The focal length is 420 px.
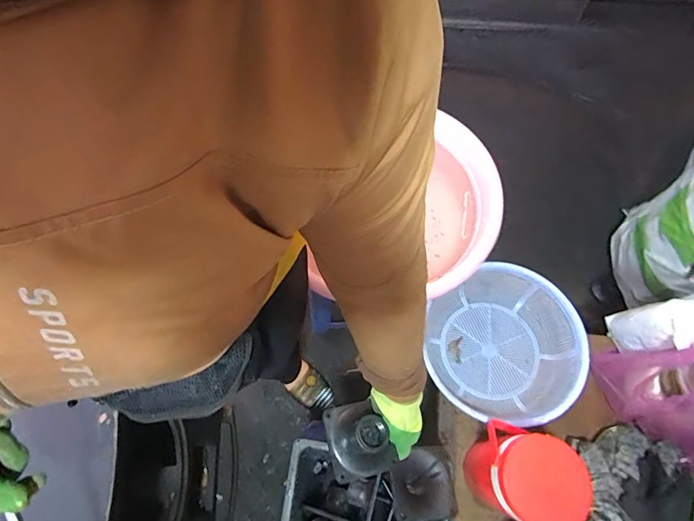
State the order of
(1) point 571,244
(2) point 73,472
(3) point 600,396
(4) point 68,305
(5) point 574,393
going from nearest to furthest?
(4) point 68,305 < (2) point 73,472 < (5) point 574,393 < (3) point 600,396 < (1) point 571,244

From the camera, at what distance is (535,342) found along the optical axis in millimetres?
757

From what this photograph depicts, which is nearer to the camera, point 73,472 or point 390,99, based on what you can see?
point 390,99

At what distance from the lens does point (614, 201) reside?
1.417m

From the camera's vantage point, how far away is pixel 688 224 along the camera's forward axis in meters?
0.850

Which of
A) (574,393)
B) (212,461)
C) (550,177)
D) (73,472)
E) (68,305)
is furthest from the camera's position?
(550,177)

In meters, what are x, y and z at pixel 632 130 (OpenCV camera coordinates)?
(1.023, -0.466, 1.499)

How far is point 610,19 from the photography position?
1557 mm

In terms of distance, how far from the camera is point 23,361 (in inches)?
7.19

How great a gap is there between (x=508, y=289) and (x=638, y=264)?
1.659 feet

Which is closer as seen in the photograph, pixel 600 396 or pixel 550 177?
pixel 600 396

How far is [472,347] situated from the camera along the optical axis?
2.488 feet

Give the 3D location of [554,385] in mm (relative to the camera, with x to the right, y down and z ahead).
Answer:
(348, 209, 701)

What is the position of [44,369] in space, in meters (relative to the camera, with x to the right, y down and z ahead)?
(-0.138, 0.049, 0.190)

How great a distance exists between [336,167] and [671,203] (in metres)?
1.046

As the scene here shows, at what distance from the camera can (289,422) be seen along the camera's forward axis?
1144 millimetres

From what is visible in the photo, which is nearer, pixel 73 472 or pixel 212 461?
pixel 73 472

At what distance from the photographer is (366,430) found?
21.45 inches

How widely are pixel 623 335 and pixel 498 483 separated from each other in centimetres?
37.4

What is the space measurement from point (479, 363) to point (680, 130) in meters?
1.262

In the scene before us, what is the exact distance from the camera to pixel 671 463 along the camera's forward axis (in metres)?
0.621

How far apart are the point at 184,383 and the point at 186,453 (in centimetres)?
55.3

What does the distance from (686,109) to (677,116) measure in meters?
0.045
